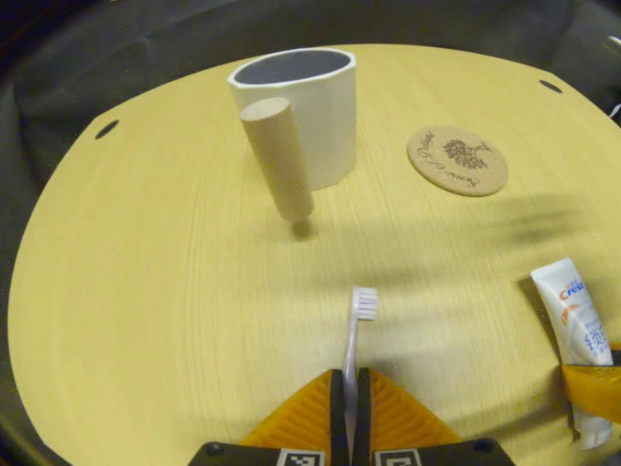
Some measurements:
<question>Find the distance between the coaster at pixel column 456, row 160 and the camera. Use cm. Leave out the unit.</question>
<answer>22.0</answer>
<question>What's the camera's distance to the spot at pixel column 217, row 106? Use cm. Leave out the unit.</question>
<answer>35.3</answer>
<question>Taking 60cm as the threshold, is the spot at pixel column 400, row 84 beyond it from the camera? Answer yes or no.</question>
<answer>No.</answer>
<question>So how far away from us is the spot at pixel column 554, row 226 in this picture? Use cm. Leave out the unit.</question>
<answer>17.5</answer>
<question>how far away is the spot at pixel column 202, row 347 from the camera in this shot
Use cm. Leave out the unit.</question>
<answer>17.1</answer>
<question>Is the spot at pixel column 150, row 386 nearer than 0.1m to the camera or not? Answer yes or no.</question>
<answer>No.</answer>
